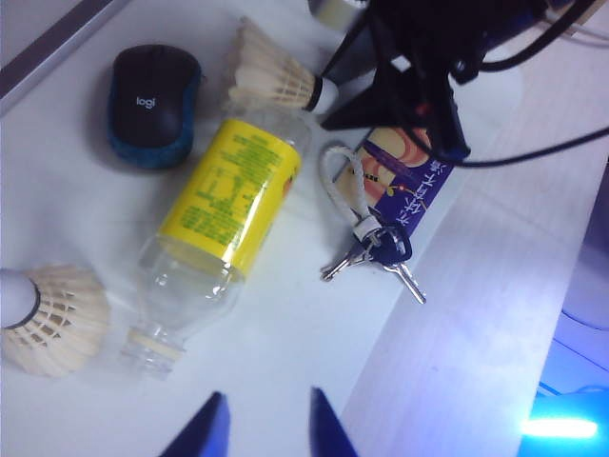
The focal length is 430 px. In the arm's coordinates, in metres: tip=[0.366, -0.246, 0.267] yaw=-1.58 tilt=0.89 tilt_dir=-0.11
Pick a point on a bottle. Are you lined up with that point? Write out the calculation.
Bottle: pixel (195, 264)
Going straight down, the gripper lands at: (257, 401)
Offset right in the picture ≈ -0.039 m
Offset up in the picture ≈ 0.068 m
Picture right, in the arm's axes = (cos(yaw), sin(yaw)) = (cos(-1.58), sin(-1.58)) = (-0.009, -1.000)
Picture up, in the arm's axes = (-sin(yaw), cos(yaw)) = (1.000, -0.009)
Move = offset right × picture right + offset up × picture up = -0.039 × (-0.009, -1.000) + 0.068 × (1.000, -0.009) = (0.068, 0.038) m
Goal = tip + move = (0.366, -0.246) + (0.068, 0.038) = (0.434, -0.208) m
Length of the move = √(0.068² + 0.038²) = 0.078 m
Lined up (within 0.02 m)? 0.078 ≥ 0.02, so no
